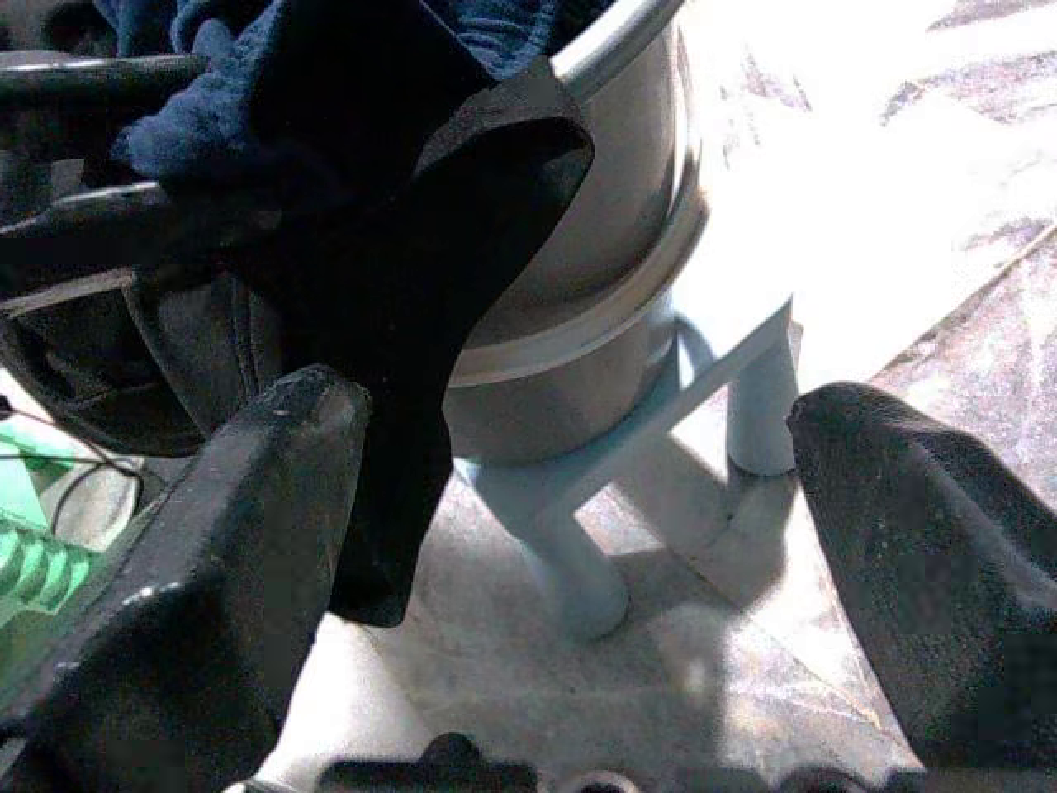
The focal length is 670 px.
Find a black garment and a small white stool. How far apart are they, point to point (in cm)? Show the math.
Black garment: pixel (937, 541), depth ≈ 6.8 cm
Small white stool: pixel (735, 306), depth ≈ 50.2 cm
Difference in the image plane ≈ 14.0 cm
Depth difference = 50.2 - 6.8 = 43.4 cm
Straight-line distance = sqrt(difference in the image plane^2 + depth difference^2) = sqrt(14.0^2 + 43.4^2) = 45.6 cm
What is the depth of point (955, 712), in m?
0.066
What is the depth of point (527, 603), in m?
0.696
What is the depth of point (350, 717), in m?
0.691
